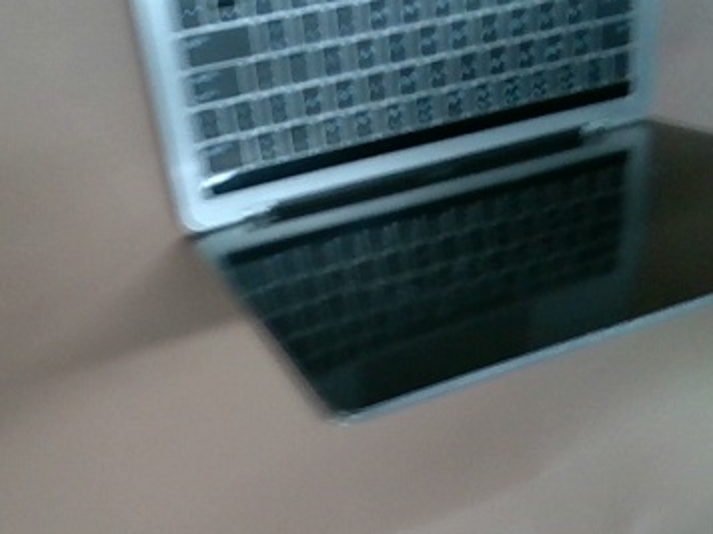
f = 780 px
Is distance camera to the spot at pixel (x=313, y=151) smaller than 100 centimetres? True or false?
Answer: True.
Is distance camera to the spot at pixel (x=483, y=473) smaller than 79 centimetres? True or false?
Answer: True.
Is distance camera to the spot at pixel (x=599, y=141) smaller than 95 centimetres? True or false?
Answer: True.
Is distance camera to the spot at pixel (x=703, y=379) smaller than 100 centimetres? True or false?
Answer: True.
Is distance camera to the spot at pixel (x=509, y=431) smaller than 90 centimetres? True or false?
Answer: True.
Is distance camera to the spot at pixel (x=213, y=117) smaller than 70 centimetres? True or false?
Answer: True.
